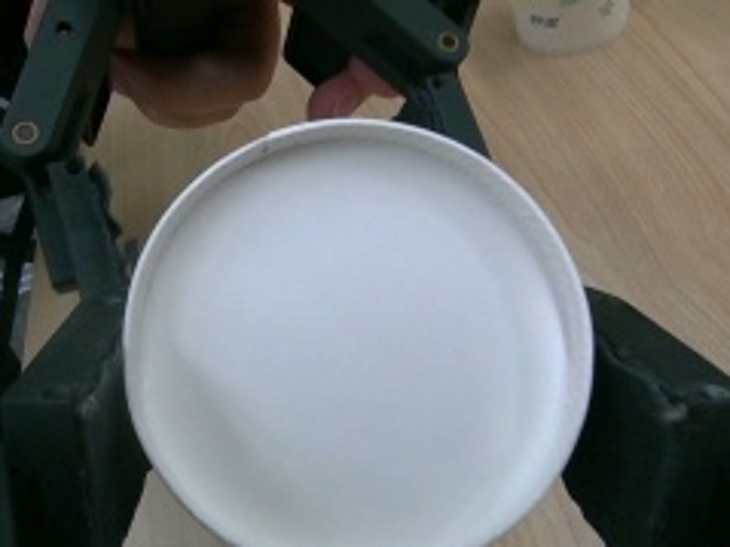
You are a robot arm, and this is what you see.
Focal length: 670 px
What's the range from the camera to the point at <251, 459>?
The camera is 7.7 cm from the point at <251, 459>.
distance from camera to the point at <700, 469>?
Approximately 7.3 cm.
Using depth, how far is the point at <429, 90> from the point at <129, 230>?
Roughly 24.6 cm.
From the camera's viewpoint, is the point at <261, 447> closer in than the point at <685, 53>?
yes
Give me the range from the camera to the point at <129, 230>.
Estimated at 34.6 cm.
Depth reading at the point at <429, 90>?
I'd say 14.4 cm.
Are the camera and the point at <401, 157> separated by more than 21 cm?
no
